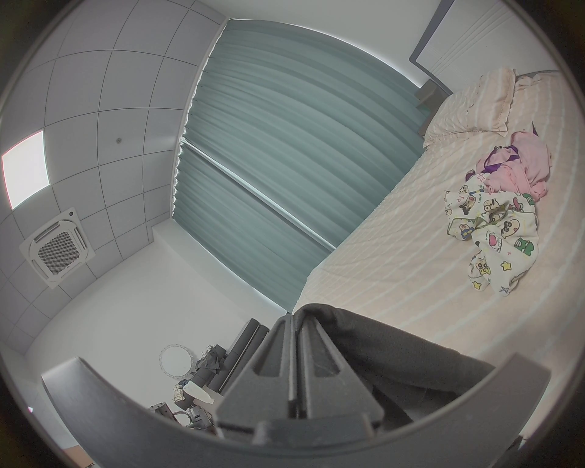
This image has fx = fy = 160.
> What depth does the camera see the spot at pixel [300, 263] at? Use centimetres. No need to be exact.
Somewhere near 208 cm.
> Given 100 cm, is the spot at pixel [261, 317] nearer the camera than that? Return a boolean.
False
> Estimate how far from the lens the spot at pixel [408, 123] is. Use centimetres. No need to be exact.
About 100 cm from the camera.
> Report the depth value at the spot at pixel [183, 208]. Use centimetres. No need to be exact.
About 245 cm from the camera.
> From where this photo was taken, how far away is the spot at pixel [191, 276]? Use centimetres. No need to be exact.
Looks like 244 cm.
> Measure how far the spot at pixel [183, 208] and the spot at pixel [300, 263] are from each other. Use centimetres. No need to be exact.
Looks like 224 cm.
